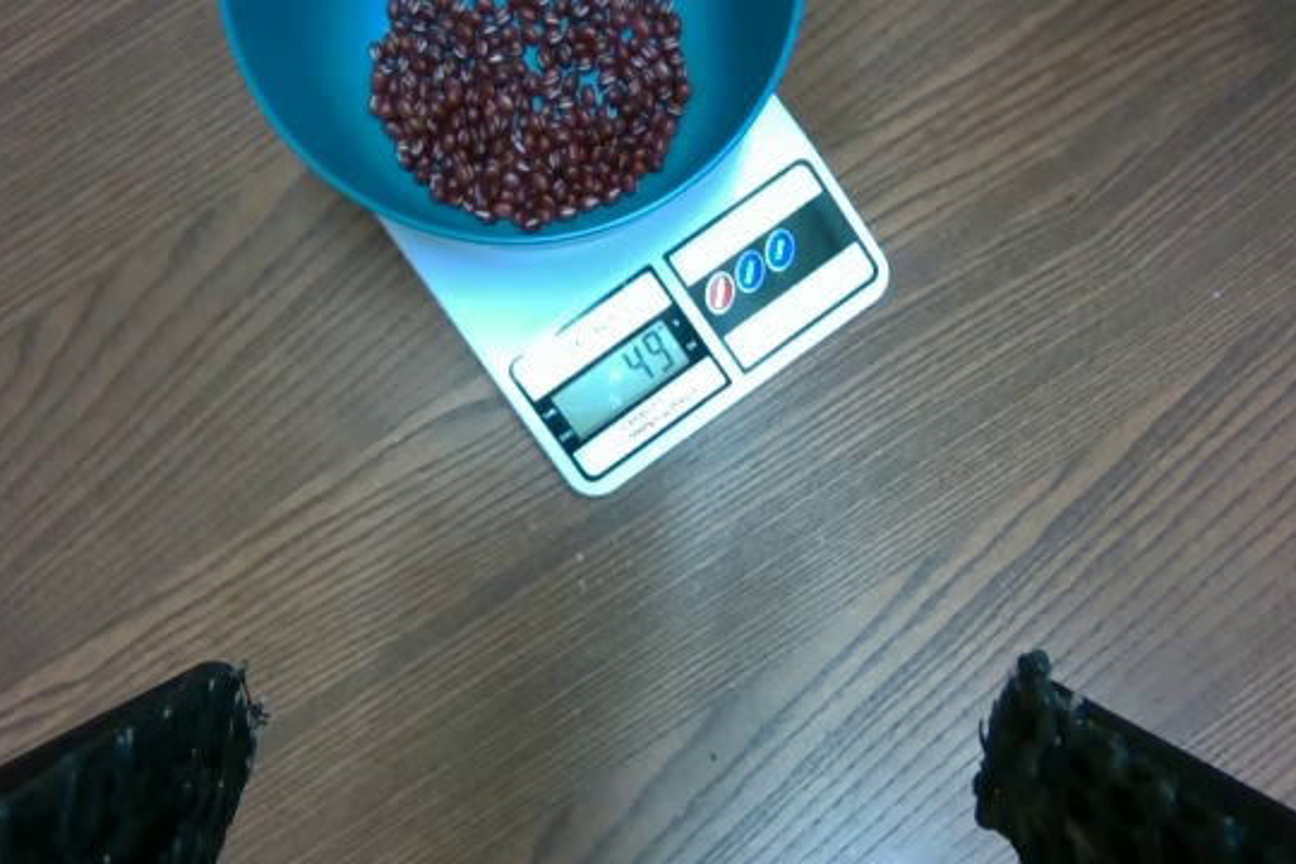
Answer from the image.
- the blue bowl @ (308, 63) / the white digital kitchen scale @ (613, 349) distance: 14.0 cm.
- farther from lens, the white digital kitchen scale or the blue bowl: The white digital kitchen scale.
